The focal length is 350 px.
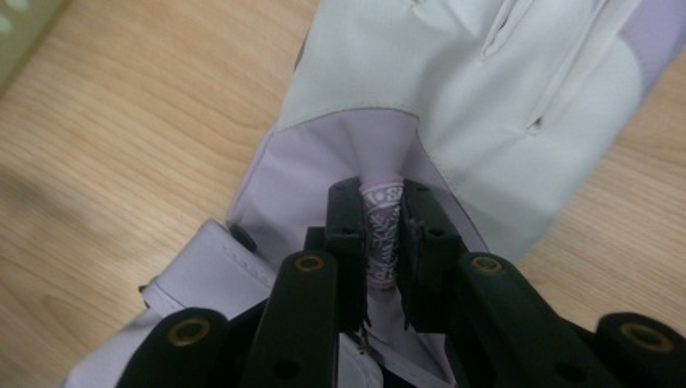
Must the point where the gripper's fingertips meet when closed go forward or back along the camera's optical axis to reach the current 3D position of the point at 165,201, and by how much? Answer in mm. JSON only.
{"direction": "forward", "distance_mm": 69}

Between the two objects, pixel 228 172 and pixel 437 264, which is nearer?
pixel 437 264

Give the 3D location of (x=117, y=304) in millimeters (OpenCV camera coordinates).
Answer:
(-113, 55, 176)

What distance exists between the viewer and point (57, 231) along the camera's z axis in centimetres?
18.4

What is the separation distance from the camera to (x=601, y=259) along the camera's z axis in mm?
162

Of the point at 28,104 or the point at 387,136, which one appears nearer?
the point at 387,136

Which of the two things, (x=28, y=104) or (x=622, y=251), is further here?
(x=28, y=104)

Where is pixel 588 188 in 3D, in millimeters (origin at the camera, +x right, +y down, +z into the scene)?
(118, -3, 167)

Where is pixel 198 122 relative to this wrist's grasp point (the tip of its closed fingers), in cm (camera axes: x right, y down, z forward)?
(-8.6, -4.7, 7.5)

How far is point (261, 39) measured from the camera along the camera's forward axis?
0.191 metres

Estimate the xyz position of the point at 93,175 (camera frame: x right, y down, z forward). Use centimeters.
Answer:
(-13.3, -1.0, 18.7)

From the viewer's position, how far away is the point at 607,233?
0.535ft

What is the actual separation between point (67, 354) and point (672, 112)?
0.319 metres

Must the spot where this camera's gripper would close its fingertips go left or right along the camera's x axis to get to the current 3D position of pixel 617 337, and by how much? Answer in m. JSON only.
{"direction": "right", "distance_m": 0.034}

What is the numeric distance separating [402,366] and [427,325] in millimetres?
13

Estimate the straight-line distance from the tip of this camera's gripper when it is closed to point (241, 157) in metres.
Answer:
0.097

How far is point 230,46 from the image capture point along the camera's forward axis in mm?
192

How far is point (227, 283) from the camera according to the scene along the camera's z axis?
0.096 meters

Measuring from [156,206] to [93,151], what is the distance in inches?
1.93

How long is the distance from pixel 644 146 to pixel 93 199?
279 mm

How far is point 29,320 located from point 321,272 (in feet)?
0.640

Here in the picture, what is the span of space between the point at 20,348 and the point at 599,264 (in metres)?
0.285

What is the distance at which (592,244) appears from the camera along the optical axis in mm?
163

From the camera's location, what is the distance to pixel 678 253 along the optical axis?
159 mm

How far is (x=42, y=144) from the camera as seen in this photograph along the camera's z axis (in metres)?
0.192

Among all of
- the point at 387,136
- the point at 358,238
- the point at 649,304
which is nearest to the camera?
the point at 358,238

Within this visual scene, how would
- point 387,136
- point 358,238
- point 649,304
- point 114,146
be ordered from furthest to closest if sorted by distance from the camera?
1. point 114,146
2. point 649,304
3. point 387,136
4. point 358,238
